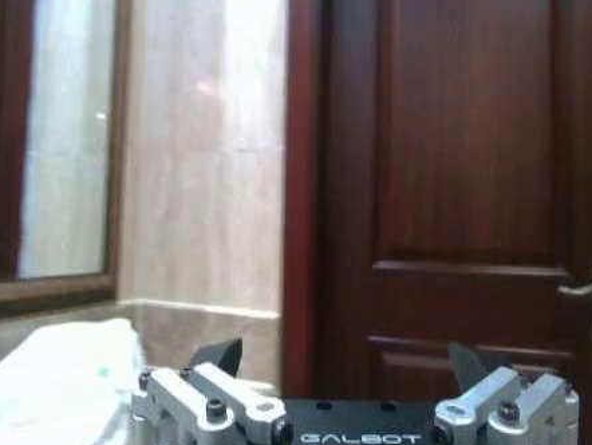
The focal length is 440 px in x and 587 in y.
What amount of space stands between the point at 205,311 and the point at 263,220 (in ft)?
0.693

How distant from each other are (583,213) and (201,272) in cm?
87.1

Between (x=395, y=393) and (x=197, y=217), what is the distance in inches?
22.40

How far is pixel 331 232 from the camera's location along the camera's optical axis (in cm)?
108.3

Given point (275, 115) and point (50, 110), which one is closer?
point (275, 115)

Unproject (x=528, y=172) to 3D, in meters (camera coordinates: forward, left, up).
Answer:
(0.953, -0.524, 0.085)

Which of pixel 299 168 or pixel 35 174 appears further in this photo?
pixel 35 174

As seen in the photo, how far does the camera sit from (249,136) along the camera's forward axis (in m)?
1.060

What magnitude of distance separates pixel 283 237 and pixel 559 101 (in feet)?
2.162

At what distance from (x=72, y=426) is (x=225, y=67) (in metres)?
0.696

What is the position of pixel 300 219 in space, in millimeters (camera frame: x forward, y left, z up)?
(987, -12, 6)

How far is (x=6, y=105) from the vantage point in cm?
136.0

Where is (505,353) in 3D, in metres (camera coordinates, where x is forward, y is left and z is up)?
(0.947, -0.465, -0.217)

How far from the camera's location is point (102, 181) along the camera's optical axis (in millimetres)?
1104

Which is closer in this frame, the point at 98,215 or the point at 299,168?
the point at 299,168

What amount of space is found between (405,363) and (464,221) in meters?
0.284

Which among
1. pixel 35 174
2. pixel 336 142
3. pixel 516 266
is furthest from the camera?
pixel 35 174

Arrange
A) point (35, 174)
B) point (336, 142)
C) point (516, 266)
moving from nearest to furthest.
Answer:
point (516, 266)
point (336, 142)
point (35, 174)

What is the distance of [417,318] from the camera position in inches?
39.99

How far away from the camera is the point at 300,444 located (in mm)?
129

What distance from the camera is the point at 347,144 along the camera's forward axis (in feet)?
3.546

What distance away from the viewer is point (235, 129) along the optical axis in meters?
1.073

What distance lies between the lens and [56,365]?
2.172 feet
